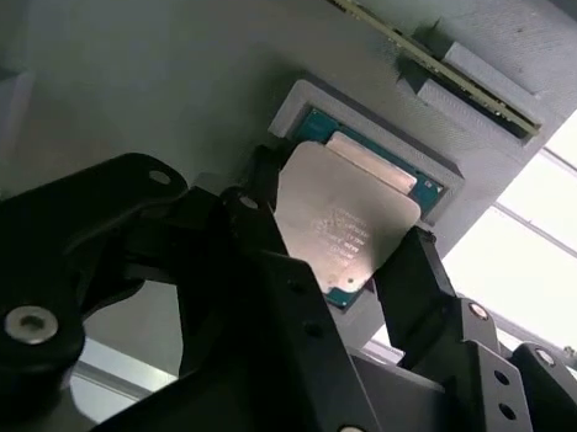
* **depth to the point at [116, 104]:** 15.0cm
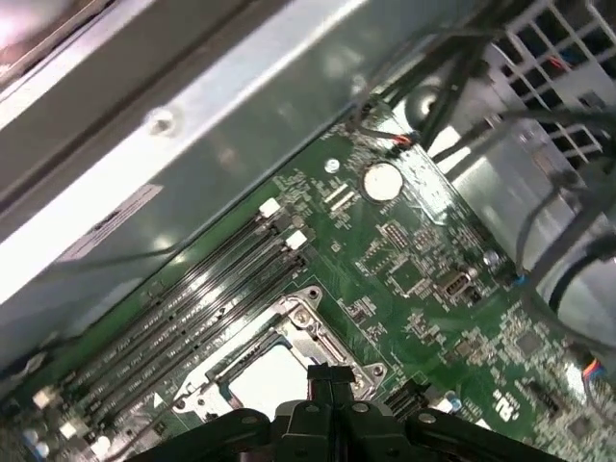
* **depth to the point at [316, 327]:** 20.5cm
